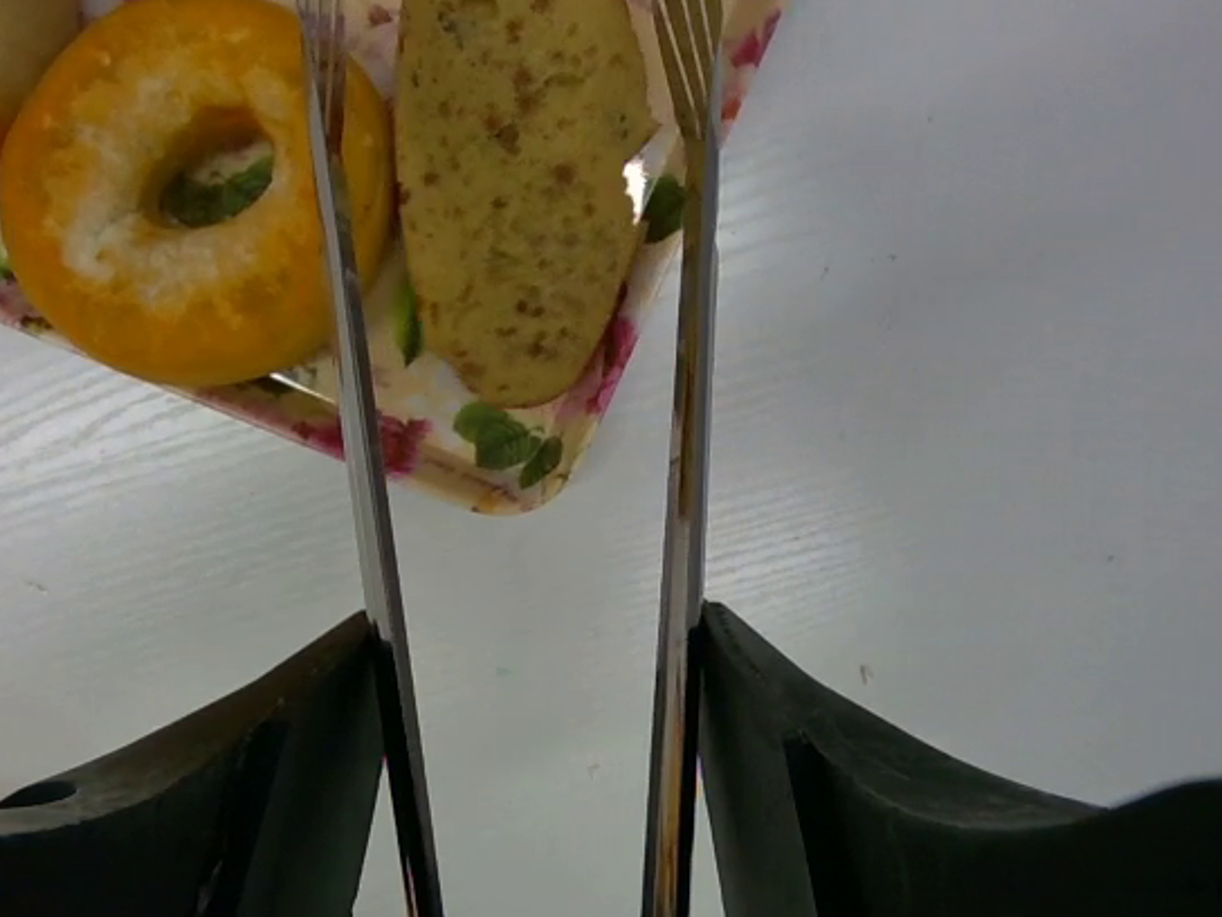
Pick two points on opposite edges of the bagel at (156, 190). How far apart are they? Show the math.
True size ≈ 7.1 cm
Opposite edges: (1, 208), (311, 173)
Apparent size = √((311 − 1)² + (208 − 173)²) = 312 px
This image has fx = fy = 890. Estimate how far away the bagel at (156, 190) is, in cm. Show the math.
Distance = focal length × true size ÷ apparent size = 890 × 7.1 ÷ 312 = 20.3 cm
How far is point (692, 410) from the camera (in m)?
0.26
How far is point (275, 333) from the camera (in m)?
0.21
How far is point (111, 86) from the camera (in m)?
0.19
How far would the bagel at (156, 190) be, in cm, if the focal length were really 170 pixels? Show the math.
Distance = focal length × true size ÷ apparent size = 170 × 7.1 ÷ 312 = 3.9 cm
